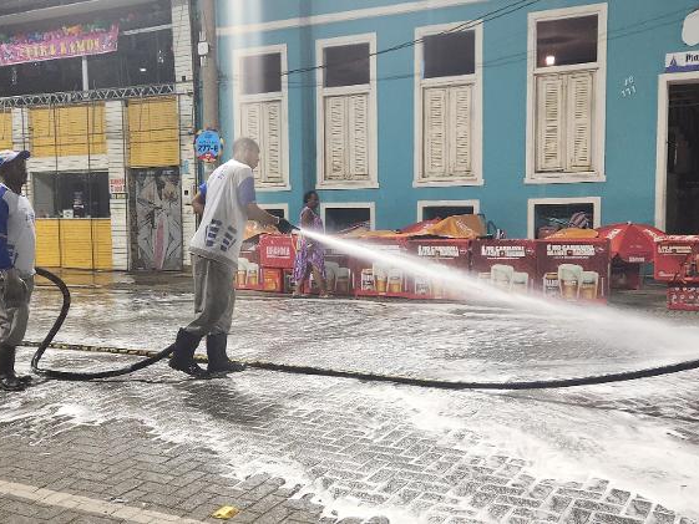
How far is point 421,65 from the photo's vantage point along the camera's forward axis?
647 inches

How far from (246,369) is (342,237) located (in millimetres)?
6965

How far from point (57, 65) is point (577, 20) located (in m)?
14.1

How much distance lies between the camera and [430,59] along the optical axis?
16.5 meters

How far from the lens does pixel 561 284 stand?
11763mm

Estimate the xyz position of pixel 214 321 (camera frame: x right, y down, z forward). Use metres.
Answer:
(-1.15, 0.51, 6.39)

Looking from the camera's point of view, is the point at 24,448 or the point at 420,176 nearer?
the point at 24,448

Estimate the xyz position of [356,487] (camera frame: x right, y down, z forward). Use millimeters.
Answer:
(39, 1197, 4017)

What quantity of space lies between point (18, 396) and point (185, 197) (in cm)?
1328

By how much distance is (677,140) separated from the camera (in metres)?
16.5

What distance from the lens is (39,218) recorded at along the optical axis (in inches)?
823

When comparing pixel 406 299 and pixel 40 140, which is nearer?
pixel 406 299

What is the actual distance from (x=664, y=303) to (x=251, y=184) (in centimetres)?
813

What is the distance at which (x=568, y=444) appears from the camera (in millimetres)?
4708

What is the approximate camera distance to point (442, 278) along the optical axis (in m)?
12.5

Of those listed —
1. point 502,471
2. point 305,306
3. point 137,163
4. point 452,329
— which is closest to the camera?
point 502,471

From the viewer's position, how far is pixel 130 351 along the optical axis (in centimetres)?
764

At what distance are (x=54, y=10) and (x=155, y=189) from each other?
17.6 ft

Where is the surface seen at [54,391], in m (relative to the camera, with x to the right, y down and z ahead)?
(-2.45, 1.07, 6.16)

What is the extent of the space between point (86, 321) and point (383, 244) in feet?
16.8

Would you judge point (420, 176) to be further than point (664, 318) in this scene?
Yes

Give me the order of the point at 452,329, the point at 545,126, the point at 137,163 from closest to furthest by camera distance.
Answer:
the point at 452,329
the point at 545,126
the point at 137,163

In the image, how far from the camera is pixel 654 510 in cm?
370
